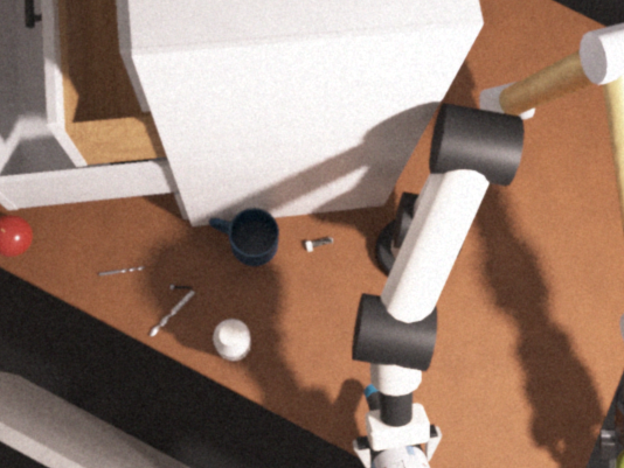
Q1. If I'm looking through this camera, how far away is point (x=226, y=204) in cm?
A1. I'd estimate 119.1 cm.

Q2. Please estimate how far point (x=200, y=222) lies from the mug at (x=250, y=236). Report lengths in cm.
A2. Best guess: 8.2 cm.

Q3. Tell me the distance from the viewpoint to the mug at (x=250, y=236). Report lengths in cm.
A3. Somewhere near 128.7 cm.

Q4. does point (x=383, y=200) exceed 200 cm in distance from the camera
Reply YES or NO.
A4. NO

